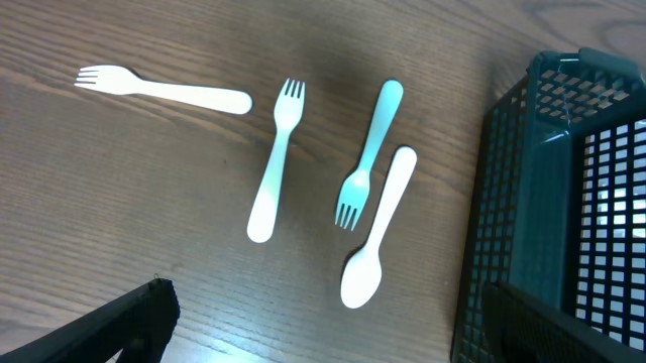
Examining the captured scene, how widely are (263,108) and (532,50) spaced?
0.313 m

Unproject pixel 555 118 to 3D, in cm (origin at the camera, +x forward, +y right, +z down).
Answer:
(33.9, 24.0, -6.6)

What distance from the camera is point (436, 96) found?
34.5cm

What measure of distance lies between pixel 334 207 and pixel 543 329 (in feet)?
0.799

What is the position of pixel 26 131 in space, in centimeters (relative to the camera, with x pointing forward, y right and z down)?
(28.4, -26.2, -4.4)

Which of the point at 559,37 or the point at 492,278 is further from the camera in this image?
the point at 559,37

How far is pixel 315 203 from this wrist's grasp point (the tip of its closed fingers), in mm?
211

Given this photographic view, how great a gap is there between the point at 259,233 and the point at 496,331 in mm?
231

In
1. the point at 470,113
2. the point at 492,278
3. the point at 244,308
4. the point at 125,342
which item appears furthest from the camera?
the point at 470,113

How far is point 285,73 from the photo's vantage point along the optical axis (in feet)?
1.071

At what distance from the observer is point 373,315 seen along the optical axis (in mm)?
294

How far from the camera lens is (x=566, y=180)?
340mm

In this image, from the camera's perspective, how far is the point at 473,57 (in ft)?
1.182

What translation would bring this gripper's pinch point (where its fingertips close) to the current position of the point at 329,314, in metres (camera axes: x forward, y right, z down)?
(0.193, 0.004, 0.083)

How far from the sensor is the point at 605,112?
0.311 metres

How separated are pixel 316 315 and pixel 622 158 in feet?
1.016

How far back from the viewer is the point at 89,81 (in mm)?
298

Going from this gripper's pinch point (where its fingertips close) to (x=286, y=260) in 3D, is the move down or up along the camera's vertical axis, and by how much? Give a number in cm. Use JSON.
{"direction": "down", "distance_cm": 3.6}

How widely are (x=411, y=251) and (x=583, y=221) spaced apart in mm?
172

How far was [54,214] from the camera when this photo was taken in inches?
10.80

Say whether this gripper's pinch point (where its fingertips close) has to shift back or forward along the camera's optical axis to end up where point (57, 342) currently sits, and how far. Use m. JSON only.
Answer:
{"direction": "back", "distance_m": 0.034}

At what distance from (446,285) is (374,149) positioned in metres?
0.145

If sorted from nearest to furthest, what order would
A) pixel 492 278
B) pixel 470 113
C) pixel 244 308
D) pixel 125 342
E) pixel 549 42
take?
pixel 125 342, pixel 492 278, pixel 244 308, pixel 470 113, pixel 549 42

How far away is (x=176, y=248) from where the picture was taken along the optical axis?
28.2 centimetres

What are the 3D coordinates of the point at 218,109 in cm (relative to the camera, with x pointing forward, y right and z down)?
(30.8, -10.1, -6.8)

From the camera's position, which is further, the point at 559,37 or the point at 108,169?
the point at 559,37
